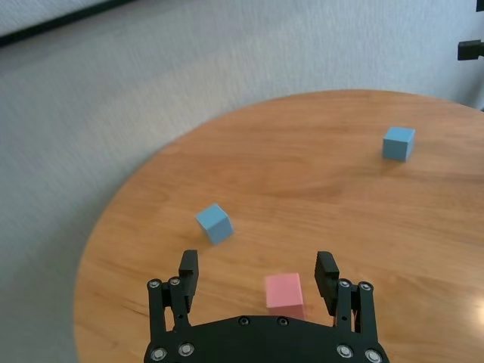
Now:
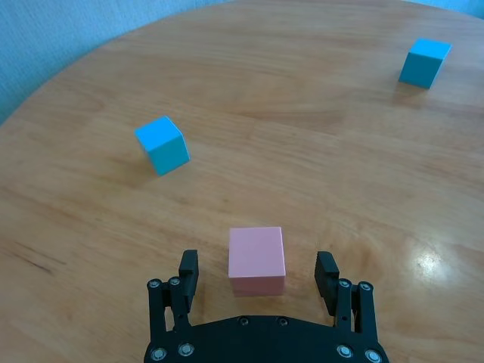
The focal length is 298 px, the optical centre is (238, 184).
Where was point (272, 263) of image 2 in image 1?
[293, 295]
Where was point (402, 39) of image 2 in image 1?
[384, 123]
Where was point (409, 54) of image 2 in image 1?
[384, 139]
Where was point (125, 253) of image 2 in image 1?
[196, 300]
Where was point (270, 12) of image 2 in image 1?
[282, 111]
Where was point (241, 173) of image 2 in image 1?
[270, 238]
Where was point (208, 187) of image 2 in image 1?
[248, 251]
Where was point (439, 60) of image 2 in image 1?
[406, 143]
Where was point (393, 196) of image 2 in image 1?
[380, 246]
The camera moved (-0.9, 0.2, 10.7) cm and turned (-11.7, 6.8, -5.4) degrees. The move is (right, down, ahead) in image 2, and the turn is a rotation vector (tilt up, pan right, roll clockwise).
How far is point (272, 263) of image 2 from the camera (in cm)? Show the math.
In image 1: (293, 295)
Lens distortion: small
Corrected for the turn = (293, 295) rotated by (11.7, -6.8, 5.4) degrees = (248, 232)
Parallax in y = 232 - 263 = -31 px
Pixels from centre = 232 - 184 = 48 px
Depth = (focal length * move down - pixels from centre * move ahead) / parallax = (298 * 0.2 - 48 * 10.7) / (-31) = (59.6 - 513.6) / (-31) = -454 / (-31) = 14.6 cm
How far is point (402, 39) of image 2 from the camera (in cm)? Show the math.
In image 1: (384, 123)
Lens distortion: small
Corrected for the turn = (384, 123) rotated by (11.7, -6.8, 5.4) degrees = (357, 74)
Parallax in x = 357 - 402 = -45 px
Pixels from centre = 357 - 238 = 119 px
Depth = (focal length * move right - pixels from centre * move ahead) / parallax = (298 * (-0.9) - 119 * 10.7) / (-45) = (-268.2 - 1273.3) / (-45) = -1541.5 / (-45) = 34.3 cm
